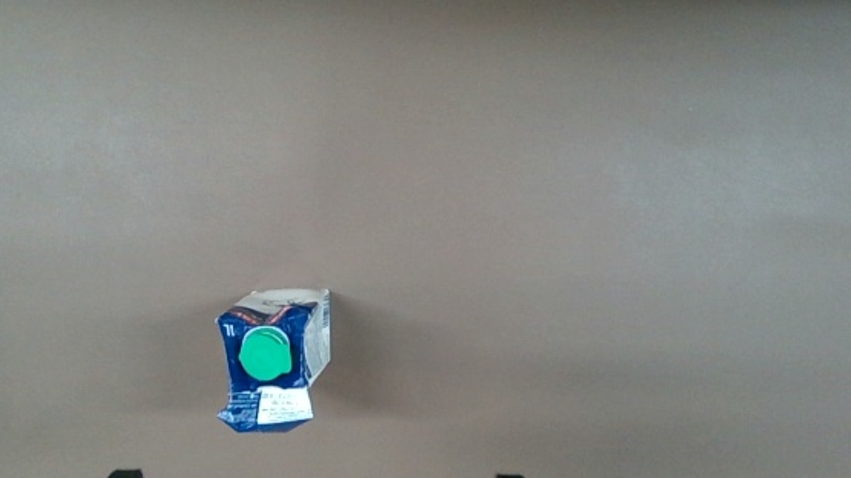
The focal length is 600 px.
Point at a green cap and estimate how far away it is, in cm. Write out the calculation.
Position in the image: (266, 354)
Edges: (266, 327), (266, 380)
Size in pixels = 380 - 327 = 53 px
Actual size: about 3.4 cm
Distance from the camera = focal length * actual size / size in pixels = 600 * 3.4 / 53 = 38.5 cm
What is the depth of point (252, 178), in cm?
55.9
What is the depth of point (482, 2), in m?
0.549
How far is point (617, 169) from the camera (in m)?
0.559
